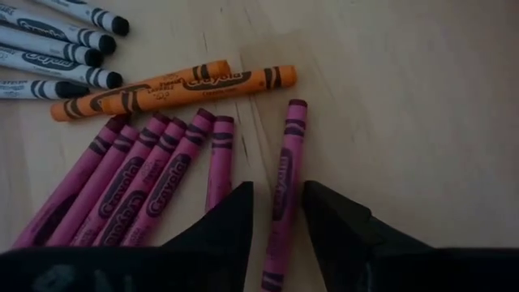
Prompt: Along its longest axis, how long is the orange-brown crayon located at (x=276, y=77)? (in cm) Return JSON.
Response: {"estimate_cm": 8.5}

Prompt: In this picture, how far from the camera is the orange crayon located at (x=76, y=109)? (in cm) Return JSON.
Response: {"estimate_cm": 11.8}

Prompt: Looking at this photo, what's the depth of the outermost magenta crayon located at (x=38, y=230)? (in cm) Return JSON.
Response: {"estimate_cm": 11.1}

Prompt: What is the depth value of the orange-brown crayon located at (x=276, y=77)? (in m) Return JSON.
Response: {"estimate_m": 0.113}

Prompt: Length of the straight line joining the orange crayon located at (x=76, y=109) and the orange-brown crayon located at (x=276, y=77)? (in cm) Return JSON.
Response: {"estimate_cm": 9.1}

